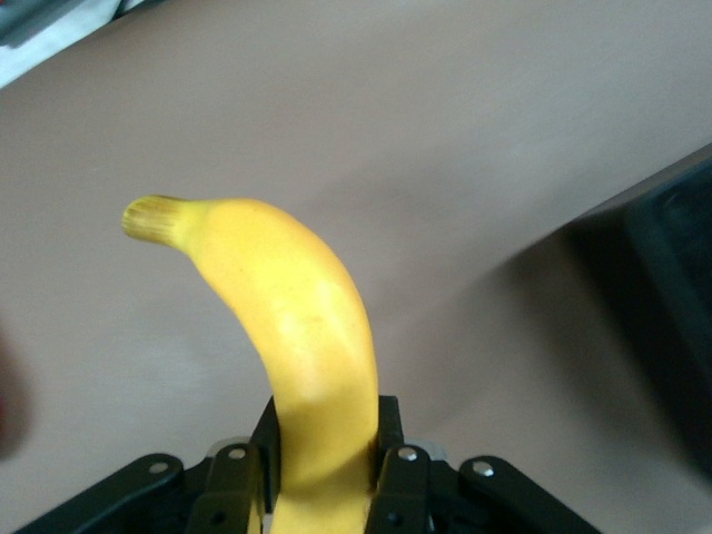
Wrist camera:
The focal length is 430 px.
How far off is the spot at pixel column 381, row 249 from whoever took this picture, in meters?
approximately 0.320 m
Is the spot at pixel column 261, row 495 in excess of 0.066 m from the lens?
yep
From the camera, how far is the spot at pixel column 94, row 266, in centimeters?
approximately 31.9 cm
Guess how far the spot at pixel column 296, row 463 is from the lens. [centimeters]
approximately 12.6 cm
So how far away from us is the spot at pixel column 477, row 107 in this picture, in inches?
approximately 12.6 in
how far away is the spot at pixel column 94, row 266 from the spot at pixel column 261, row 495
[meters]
approximately 0.271 m
